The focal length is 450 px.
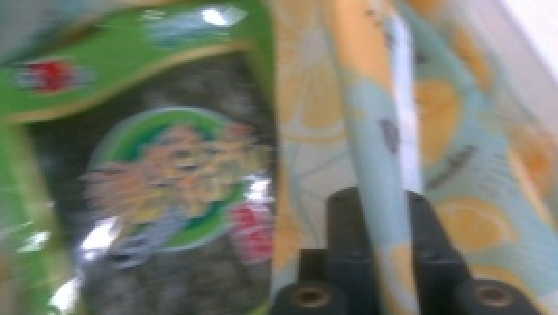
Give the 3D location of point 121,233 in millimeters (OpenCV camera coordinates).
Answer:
(-49, 24, 146)

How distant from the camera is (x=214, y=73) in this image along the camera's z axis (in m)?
0.167

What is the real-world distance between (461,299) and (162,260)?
101 mm

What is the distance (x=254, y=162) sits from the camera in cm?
15.3

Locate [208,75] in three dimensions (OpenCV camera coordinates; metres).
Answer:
(-0.024, -0.029, 0.166)

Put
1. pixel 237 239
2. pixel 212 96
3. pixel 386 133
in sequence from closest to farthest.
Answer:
pixel 386 133, pixel 237 239, pixel 212 96

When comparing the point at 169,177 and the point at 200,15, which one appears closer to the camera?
the point at 169,177

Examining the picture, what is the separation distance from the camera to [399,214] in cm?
8.2

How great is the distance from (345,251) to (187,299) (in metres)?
0.077

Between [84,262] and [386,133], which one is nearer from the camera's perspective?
[386,133]

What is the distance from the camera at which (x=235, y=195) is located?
14.9 cm

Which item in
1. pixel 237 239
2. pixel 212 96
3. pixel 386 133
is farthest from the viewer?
pixel 212 96

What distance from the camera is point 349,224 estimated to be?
0.280 ft

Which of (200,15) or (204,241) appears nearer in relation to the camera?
(204,241)

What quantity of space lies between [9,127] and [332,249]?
0.131 m

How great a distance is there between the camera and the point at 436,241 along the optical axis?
7.8 centimetres

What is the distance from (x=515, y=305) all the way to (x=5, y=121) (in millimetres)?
164

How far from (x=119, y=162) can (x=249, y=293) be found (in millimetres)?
63

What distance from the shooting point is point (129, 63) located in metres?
0.168

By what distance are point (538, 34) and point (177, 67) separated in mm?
151

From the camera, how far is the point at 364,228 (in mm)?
84

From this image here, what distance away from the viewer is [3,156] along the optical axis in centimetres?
15.7

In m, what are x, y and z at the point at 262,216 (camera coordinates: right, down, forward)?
(-0.005, 0.019, 0.143)
